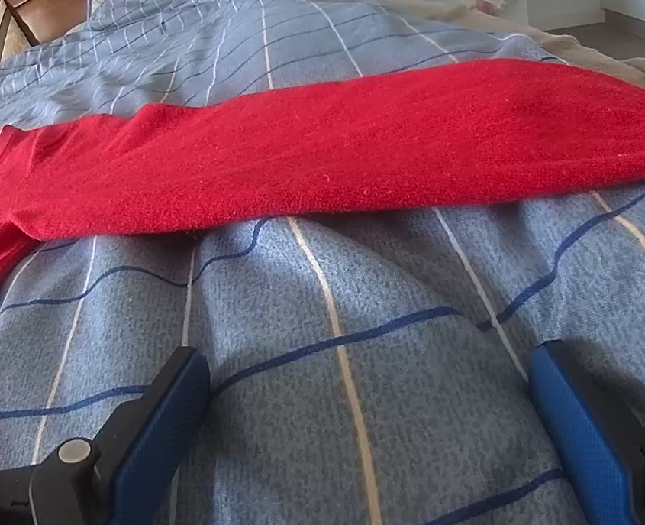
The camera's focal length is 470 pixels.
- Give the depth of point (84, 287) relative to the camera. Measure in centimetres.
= 16
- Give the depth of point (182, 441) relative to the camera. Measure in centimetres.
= 10
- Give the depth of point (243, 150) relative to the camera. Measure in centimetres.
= 20
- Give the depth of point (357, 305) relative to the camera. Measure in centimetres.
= 12
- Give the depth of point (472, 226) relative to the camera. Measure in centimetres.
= 13
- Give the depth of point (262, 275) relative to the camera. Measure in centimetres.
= 14
